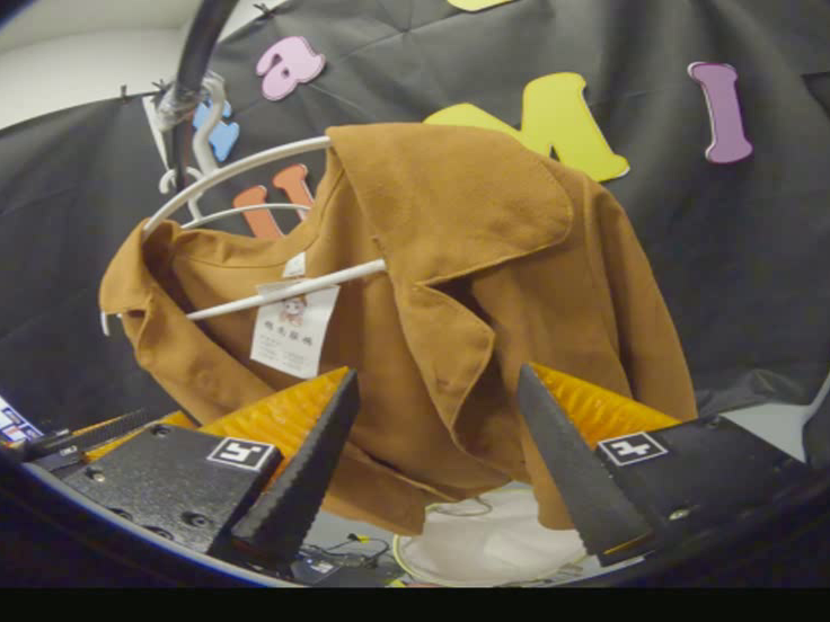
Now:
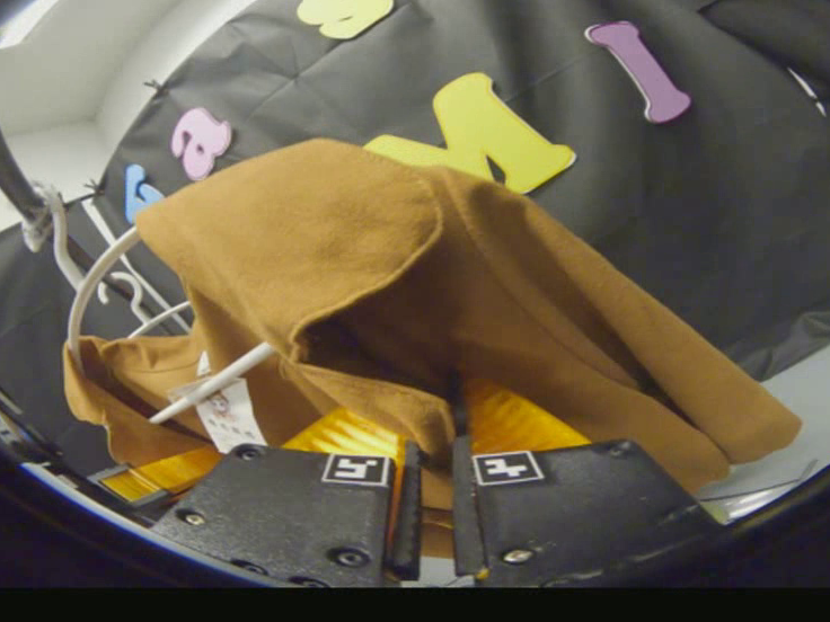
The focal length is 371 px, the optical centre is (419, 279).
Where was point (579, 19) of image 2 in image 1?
[688, 52]
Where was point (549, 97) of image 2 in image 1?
[629, 112]
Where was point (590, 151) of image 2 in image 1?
[642, 169]
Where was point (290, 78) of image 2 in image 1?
[399, 31]
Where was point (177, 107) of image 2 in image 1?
[277, 32]
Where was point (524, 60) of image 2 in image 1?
[623, 74]
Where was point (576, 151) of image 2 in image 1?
[631, 165]
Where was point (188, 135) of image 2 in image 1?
[279, 58]
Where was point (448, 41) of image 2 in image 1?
[561, 37]
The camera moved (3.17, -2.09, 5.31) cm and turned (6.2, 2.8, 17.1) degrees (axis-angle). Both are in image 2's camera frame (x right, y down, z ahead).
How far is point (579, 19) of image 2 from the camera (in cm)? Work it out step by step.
Match in image 1: (688, 52)
Lens distortion: too large to triangulate
Estimated depth ≈ 52.8 cm
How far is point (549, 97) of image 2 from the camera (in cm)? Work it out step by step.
Match in image 1: (629, 112)
Lens distortion: too large to triangulate
Estimated depth ≈ 64.2 cm
